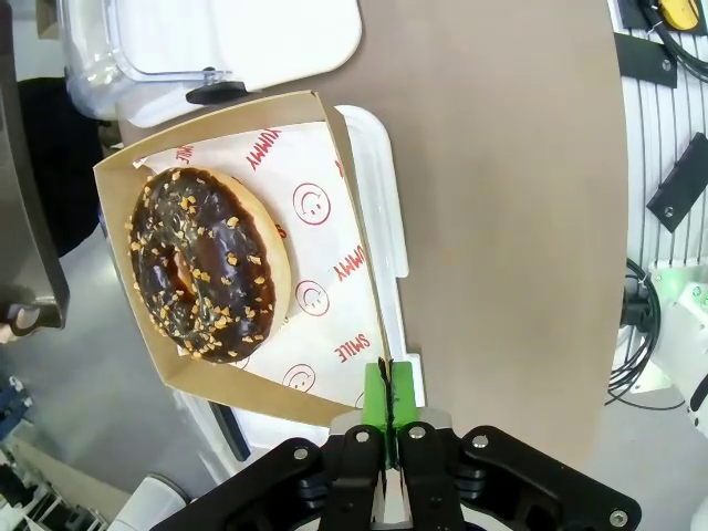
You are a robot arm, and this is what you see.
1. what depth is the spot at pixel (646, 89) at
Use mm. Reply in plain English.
The distance from the camera to the spot at pixel (646, 89) is 402 millimeters.
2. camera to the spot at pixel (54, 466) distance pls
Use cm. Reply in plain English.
From the viewpoint of this photo, the spot at pixel (54, 466) is 338.5 centimeters away.
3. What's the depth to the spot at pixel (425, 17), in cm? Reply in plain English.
The range from the camera to the spot at pixel (425, 17) is 32.8 centimeters.
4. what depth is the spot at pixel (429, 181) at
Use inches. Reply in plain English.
The depth of the spot at pixel (429, 181) is 15.5 inches.
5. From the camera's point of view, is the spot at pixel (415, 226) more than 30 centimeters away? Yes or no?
Yes
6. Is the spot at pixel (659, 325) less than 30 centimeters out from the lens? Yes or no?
No
